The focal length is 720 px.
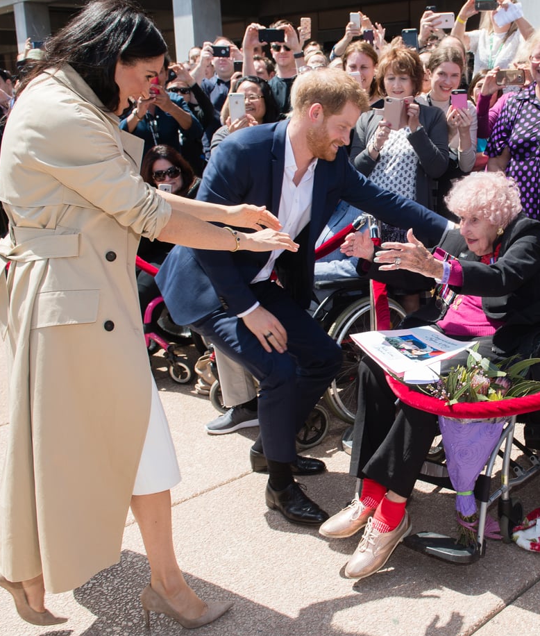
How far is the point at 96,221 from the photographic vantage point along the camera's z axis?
207 centimetres

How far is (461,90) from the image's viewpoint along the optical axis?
4.04m

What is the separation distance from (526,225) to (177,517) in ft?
6.14

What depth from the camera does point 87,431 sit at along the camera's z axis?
212cm

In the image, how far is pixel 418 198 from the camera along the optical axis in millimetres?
4098

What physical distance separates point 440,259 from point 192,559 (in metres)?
1.56

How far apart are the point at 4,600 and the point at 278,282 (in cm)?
180

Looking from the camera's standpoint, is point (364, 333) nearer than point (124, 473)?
No

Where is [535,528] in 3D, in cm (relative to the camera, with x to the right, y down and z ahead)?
(100, 79, 269)

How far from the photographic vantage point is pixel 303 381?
319 cm

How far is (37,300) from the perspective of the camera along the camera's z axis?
2043 mm

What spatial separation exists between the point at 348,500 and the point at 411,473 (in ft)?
2.00

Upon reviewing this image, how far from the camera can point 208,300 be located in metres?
3.08

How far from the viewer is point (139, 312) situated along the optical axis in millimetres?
2244

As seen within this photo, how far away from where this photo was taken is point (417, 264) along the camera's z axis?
104 inches

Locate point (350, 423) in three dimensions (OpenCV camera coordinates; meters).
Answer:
(0.44, 0.58, 3.92)

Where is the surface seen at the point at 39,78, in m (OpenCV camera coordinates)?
(-0.66, -0.68, 2.04)

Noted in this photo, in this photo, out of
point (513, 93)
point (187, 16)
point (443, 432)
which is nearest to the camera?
point (443, 432)

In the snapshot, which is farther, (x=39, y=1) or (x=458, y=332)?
(x=39, y=1)

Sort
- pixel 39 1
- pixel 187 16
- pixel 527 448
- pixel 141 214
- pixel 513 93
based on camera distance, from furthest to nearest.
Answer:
pixel 39 1 → pixel 187 16 → pixel 513 93 → pixel 527 448 → pixel 141 214

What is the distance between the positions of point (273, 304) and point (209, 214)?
2.96 feet

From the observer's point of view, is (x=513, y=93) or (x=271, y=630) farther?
(x=513, y=93)

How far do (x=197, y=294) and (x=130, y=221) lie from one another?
1088 millimetres
